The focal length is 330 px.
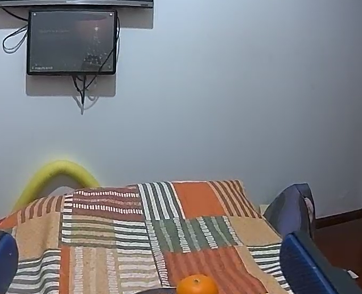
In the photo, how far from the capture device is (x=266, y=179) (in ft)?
6.094

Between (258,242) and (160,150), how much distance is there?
915 millimetres

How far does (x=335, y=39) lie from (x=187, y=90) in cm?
105.1

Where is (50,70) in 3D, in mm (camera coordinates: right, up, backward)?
(-555, 327, -1295)

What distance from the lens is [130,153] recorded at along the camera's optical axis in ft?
5.152

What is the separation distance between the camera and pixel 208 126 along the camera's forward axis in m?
1.664

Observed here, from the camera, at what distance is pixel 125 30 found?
4.698 ft

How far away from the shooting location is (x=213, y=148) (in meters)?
1.701

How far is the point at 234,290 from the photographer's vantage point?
57.8cm

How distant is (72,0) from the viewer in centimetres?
126.0

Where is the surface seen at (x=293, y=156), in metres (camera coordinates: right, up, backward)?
(0.677, -0.058, -1.885)

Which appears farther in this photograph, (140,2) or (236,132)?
(236,132)

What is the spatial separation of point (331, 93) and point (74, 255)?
5.929ft

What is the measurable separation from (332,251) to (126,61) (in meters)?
1.636

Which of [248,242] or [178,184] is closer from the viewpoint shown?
[248,242]

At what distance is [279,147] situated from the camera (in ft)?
6.023

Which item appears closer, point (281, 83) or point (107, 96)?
point (107, 96)
